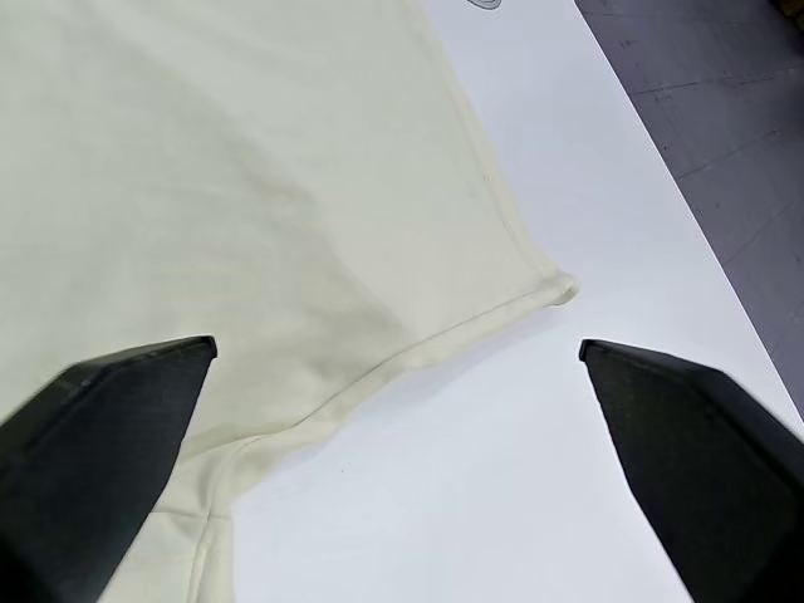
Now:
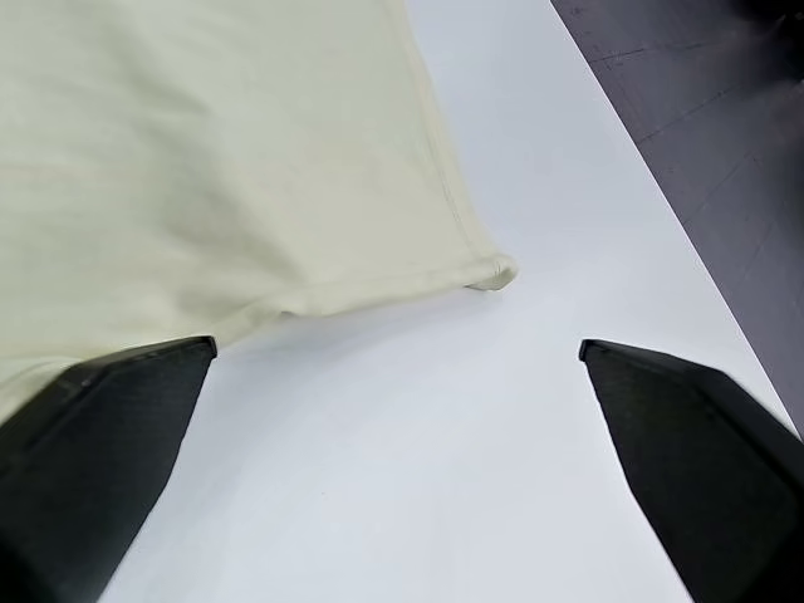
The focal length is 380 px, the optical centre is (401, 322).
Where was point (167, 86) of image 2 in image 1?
[234, 100]
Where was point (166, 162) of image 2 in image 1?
[227, 166]
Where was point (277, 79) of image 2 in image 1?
[329, 99]
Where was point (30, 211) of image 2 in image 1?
[111, 199]
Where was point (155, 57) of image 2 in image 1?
[226, 74]
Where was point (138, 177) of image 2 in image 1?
[203, 177]
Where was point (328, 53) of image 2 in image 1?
[377, 77]
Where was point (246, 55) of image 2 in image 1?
[304, 77]
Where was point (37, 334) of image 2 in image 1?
[107, 303]
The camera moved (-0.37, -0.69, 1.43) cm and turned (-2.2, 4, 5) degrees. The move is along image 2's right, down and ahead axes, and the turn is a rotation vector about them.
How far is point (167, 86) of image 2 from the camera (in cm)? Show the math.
Match in image 1: (234, 100)
Lens distortion: small
Corrected for the turn = (234, 100) rotated by (2.2, -4, -5) degrees = (176, 89)
Shift in x = 176 - 167 = 9 px, too small to triangulate
Depth ~ 17.3 cm
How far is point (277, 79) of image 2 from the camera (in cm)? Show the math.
Match in image 1: (329, 99)
Lens distortion: small
Corrected for the turn = (329, 99) rotated by (2.2, -4, -5) degrees = (278, 83)
Shift in y = 83 - 79 = 4 px, too small to triangulate
Depth ~ 20.2 cm
